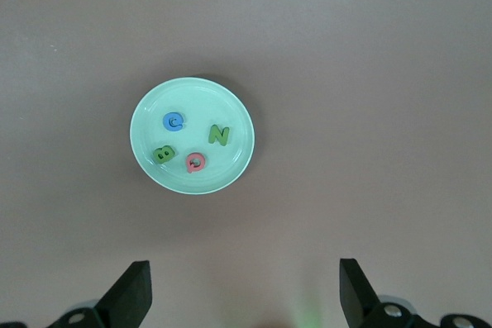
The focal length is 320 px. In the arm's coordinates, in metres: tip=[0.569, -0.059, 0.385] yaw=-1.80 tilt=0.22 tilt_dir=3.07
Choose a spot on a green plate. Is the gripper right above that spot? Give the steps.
Green plate: at (239, 109)
Going straight down, the gripper lands at: (248, 111)
Gap right in the image ≈ -0.015 m
Gap up in the image ≈ 0.001 m
Image right, in the arm's axes = (cos(yaw), sin(yaw)) = (cos(-1.80), sin(-1.80)) = (-0.227, -0.974)
Image up, in the arm's axes = (-sin(yaw), cos(yaw)) = (0.974, -0.227)
Move = gap right × image right + gap up × image up = -0.015 × (-0.227, -0.974) + 0.001 × (0.974, -0.227) = (0.004, 0.014) m
Target = tip + move = (0.569, -0.059) + (0.004, 0.014) = (0.573, -0.045) m
Length of the move = √(0.004² + 0.014²) = 0.015 m
Lined up (within 0.02 m)? 0.015 < 0.02, so yes
